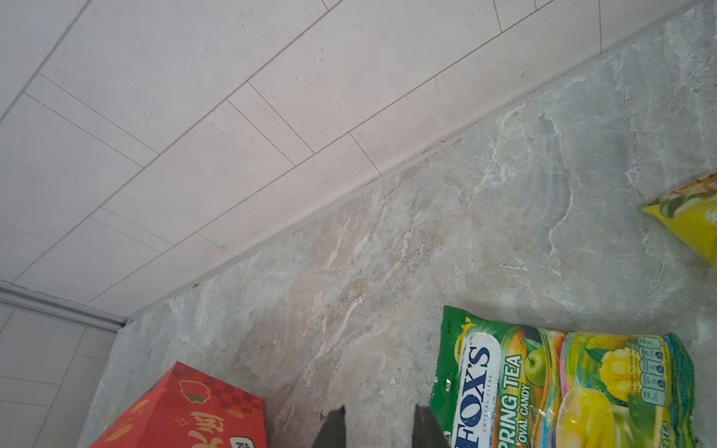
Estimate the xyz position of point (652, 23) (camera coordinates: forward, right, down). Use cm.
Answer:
(35.5, 33.3, -21.2)

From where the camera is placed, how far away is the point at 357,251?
1.410 feet

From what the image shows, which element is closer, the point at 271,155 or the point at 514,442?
the point at 514,442

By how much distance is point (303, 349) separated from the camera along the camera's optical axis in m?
0.403

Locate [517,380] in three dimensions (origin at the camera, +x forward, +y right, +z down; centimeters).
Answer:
(21.8, 11.5, 10.6)

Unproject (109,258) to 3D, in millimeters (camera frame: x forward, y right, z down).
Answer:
(621, -458, 60)

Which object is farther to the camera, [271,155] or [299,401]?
[271,155]

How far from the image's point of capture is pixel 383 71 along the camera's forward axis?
1.272ft

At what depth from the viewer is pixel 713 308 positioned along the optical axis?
0.660 feet

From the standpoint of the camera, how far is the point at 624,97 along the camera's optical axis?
314mm

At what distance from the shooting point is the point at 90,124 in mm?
426

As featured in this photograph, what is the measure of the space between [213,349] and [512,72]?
0.564m

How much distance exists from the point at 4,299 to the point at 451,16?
90.8 centimetres

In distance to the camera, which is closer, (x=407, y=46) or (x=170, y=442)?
(x=170, y=442)

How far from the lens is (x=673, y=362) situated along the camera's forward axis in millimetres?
179

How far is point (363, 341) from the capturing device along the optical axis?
14.05 inches

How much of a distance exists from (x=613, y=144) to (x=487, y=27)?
0.175 meters

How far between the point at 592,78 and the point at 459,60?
14.6 centimetres

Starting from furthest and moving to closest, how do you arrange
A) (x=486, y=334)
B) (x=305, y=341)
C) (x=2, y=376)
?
(x=2, y=376)
(x=305, y=341)
(x=486, y=334)

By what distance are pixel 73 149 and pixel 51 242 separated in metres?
0.238

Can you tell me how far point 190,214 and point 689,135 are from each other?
632 mm

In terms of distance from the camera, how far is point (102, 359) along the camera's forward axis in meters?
0.753

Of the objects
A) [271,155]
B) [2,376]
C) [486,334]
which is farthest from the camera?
[2,376]
